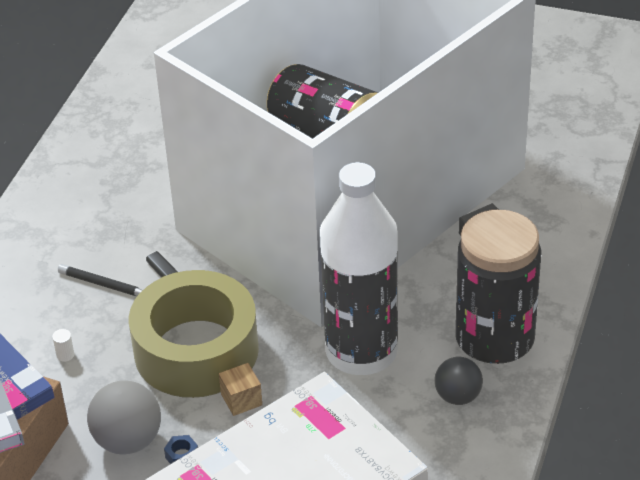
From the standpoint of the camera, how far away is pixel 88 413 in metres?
1.484

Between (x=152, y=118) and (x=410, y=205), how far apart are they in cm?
35.4

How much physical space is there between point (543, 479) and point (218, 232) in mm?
1002

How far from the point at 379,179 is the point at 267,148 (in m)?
0.115

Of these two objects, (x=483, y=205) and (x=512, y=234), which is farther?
(x=483, y=205)

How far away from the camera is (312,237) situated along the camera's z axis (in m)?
1.536

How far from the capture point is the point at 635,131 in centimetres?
179.9

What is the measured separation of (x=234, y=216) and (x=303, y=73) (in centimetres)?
16.1

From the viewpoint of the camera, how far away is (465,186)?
1.687 meters

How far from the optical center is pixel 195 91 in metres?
1.546

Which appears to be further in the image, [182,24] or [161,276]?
[182,24]

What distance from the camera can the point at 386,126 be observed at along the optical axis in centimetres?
152.9

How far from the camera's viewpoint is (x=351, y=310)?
150.9 cm

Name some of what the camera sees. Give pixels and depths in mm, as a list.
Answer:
- cap (63, 345): 1576 mm
- jar (497, 286): 1494 mm

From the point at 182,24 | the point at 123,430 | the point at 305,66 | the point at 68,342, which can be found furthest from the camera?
the point at 182,24

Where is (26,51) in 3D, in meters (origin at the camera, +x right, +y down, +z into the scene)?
(-0.556, -0.357, 3.276)

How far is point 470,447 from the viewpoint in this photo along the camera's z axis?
150.0 cm

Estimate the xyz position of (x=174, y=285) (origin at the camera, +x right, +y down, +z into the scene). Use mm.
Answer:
(-134, 42, 1589)
